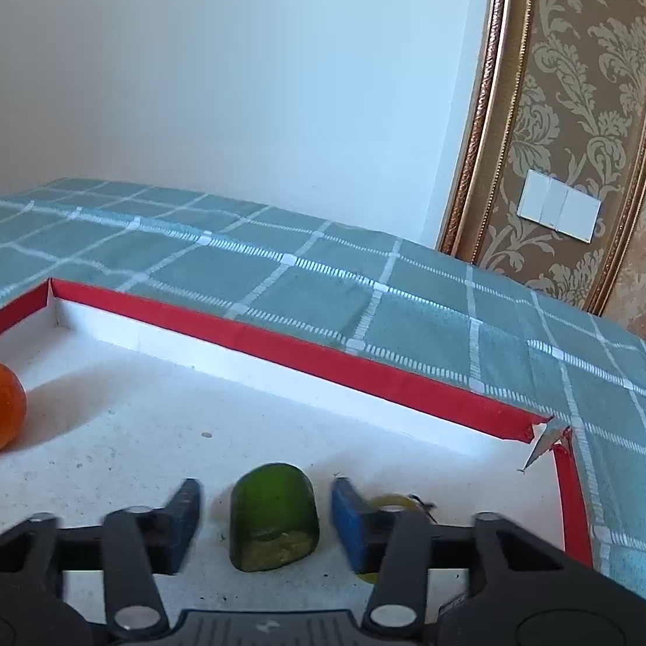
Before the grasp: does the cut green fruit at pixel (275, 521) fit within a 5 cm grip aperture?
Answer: yes
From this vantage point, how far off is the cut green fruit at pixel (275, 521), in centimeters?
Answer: The depth is 14.2 cm.
